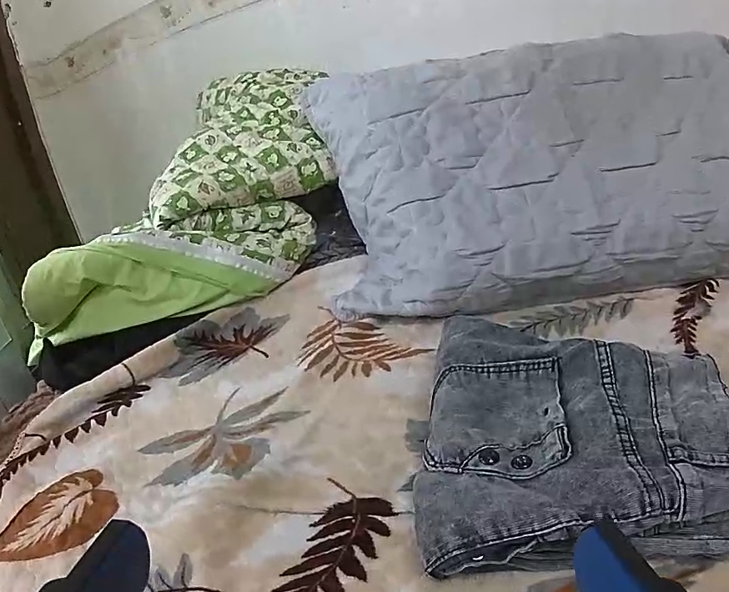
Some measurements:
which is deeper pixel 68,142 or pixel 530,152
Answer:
Pixel 68,142.
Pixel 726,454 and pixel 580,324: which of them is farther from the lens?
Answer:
Pixel 580,324.
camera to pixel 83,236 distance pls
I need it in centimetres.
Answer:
116.8 cm.
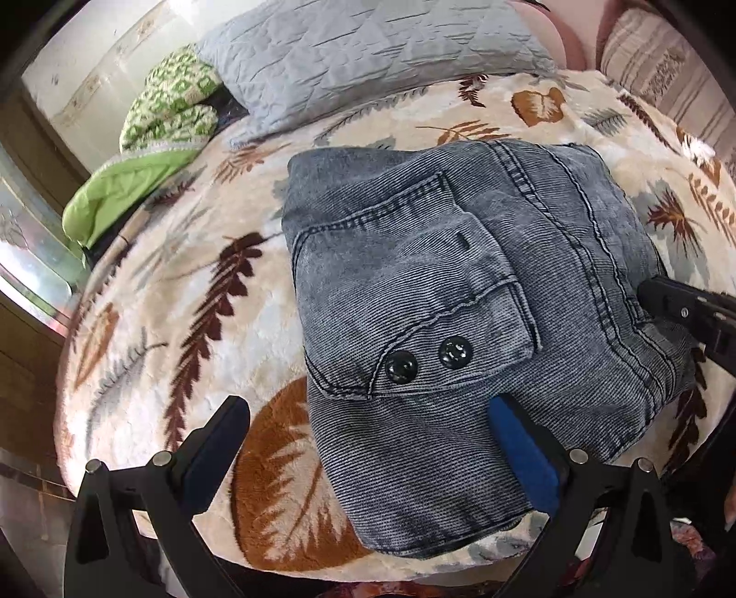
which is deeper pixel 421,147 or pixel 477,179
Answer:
Pixel 421,147.
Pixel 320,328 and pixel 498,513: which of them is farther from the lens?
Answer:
Pixel 320,328.
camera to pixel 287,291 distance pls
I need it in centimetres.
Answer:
20.5 cm.
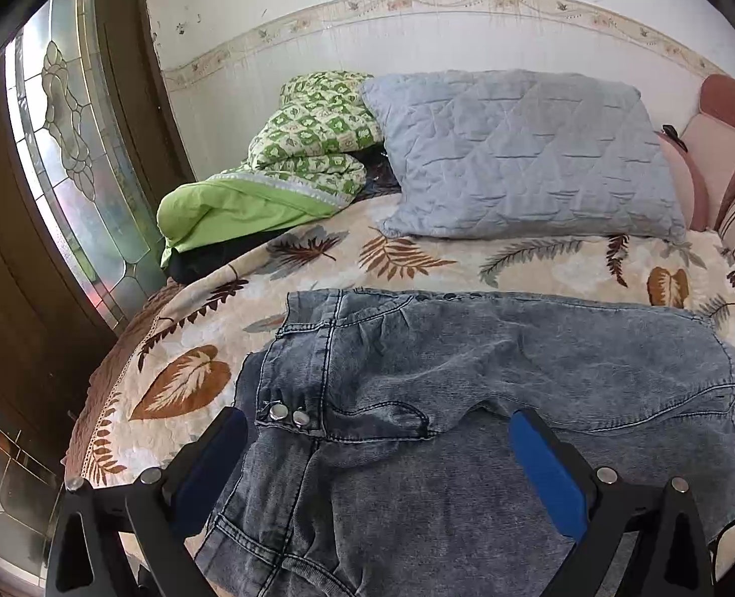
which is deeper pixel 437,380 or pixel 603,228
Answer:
Pixel 603,228.
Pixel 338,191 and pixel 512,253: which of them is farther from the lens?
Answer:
Pixel 338,191.
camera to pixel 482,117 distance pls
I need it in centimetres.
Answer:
47.0 cm.
